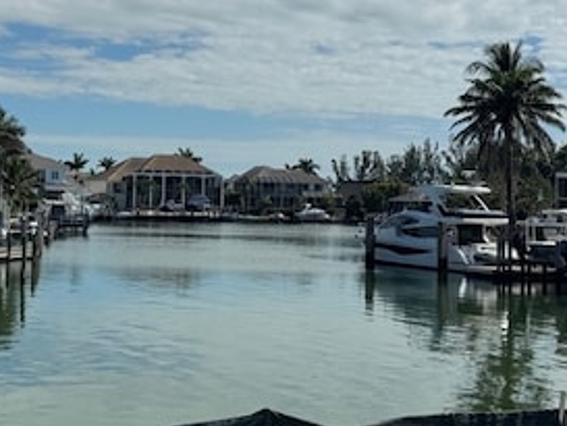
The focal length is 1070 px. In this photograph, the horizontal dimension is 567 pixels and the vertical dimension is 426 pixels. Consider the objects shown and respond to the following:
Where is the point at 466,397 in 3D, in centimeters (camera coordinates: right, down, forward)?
(459, 467, 2782)

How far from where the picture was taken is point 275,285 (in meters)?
59.3

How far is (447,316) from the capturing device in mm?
46373

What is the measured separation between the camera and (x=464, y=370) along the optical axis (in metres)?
32.3

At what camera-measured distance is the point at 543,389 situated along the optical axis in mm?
29357

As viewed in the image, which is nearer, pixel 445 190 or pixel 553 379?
pixel 553 379

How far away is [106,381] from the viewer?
2775cm

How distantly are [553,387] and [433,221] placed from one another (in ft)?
132

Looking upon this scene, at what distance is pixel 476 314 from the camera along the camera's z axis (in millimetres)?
47408

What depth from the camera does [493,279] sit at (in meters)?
60.7

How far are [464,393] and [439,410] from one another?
10.1ft

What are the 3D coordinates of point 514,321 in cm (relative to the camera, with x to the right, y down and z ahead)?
(946, 443, 4538)

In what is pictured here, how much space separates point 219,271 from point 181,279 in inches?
295

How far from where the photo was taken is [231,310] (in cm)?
4561

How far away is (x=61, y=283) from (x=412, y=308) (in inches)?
765

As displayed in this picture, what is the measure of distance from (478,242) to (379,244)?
7.90 m

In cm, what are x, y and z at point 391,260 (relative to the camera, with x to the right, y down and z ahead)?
(716, 317, 7260)

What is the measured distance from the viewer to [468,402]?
27267mm

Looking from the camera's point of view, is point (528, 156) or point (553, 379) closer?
point (553, 379)

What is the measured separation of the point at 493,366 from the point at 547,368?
155cm

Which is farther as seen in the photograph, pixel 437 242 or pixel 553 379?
pixel 437 242
